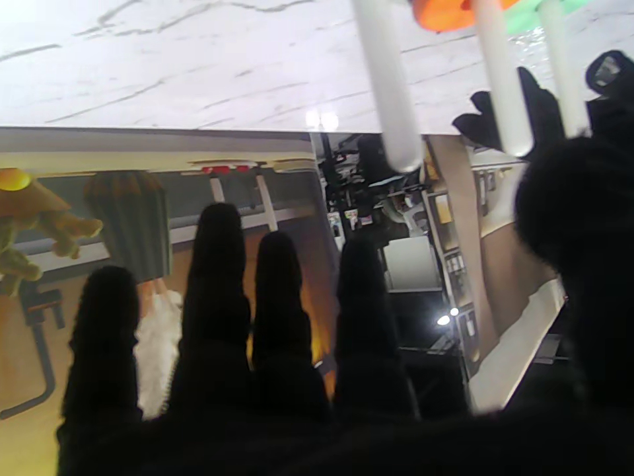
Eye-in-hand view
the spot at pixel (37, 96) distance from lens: 9.2 inches
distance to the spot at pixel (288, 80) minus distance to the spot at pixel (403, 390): 8.4 inches
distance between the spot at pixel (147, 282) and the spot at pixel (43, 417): 8.9 inches
